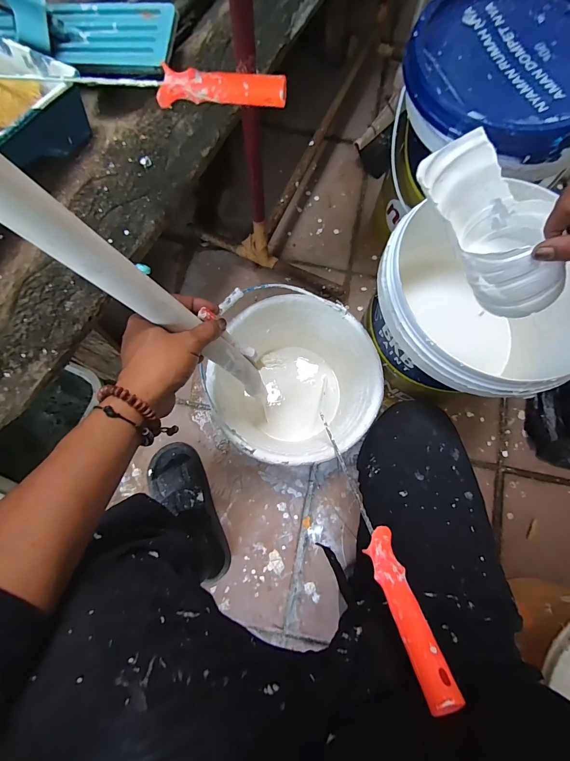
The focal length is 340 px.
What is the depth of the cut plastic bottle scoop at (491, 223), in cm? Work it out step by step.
Edges: (456, 139), (541, 311)
Real size ≈ 19.9 cm
Size in the image = √((541 − 456)² + (311 − 139)²) = 192 px
Depth = focal length × real size / size in the image = 340 × 19.9 / 192 = 35.2 cm
